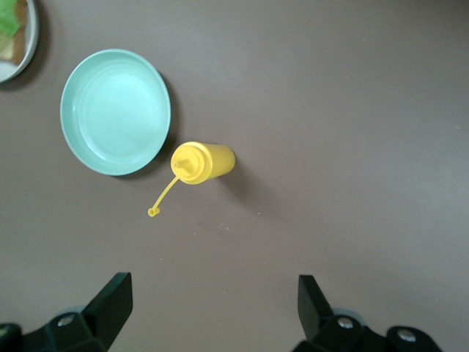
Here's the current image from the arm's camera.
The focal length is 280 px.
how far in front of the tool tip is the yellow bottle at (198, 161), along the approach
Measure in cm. 14.7 centimetres
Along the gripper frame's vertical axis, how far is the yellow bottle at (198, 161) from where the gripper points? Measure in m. 0.060 metres up
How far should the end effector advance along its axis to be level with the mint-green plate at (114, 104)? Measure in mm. 328 millimetres
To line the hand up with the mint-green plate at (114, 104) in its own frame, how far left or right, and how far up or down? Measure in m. 0.189 metres to the left; 0.144 metres up
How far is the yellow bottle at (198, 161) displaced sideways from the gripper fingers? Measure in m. 0.028 metres to the left
